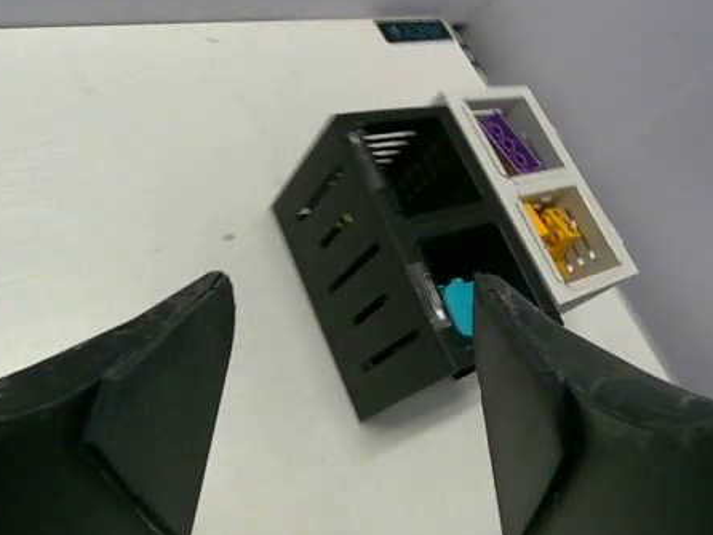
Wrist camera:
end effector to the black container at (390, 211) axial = 180 mm
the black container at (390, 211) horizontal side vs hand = right
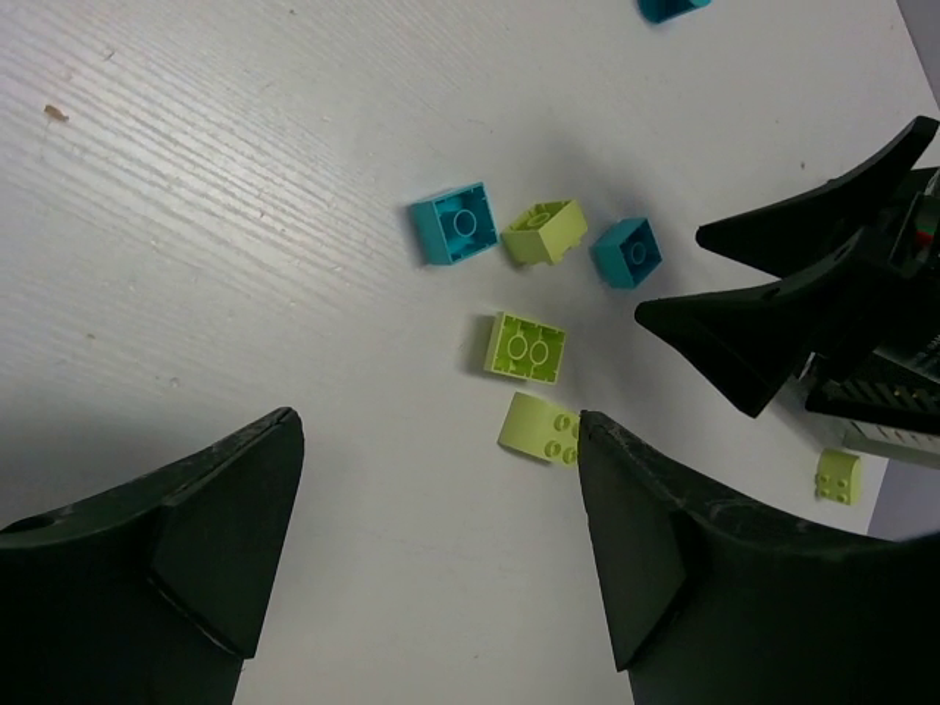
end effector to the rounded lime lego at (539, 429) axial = 96 mm
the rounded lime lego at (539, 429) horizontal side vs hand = right
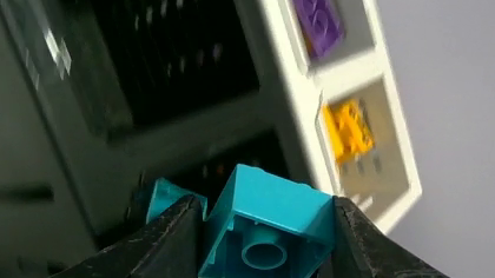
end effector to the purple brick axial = 152 mm
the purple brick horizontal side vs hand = right
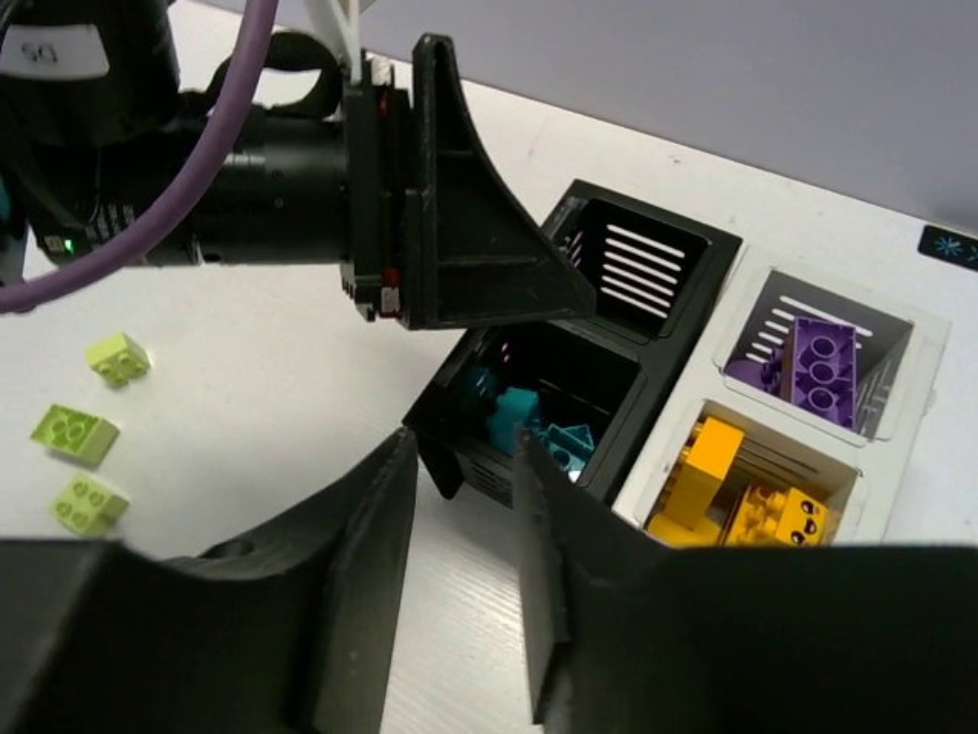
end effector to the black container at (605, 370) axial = 128 mm
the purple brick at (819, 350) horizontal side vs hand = right
